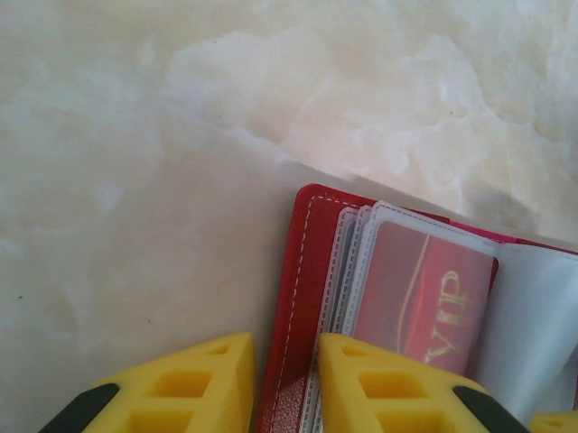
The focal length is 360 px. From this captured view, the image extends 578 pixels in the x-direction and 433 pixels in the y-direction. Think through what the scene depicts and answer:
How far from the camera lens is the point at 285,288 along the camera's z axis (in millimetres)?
91

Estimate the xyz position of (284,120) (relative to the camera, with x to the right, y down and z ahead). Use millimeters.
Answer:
(0, -27, 98)

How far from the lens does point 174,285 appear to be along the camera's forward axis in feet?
0.280

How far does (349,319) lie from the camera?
0.096 meters

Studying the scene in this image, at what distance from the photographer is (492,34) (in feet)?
0.448

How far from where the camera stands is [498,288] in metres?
0.121

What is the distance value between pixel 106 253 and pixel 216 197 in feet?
0.093

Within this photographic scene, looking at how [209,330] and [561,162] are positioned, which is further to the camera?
[561,162]

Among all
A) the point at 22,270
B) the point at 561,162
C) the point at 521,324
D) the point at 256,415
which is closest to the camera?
the point at 22,270

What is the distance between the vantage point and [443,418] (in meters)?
0.056

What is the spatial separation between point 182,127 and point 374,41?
2.67 inches

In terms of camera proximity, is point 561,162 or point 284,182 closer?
point 284,182

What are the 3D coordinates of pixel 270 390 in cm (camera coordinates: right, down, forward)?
(-0.3, 4.3, 9.0)

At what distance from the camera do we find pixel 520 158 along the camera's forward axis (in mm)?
146

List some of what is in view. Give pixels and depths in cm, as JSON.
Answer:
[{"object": "open red leather-like card holder", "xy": [302, 262], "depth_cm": 9.2}]

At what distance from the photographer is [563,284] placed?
11.7 cm

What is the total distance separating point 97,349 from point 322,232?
6.0cm

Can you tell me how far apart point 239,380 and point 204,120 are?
0.199ft
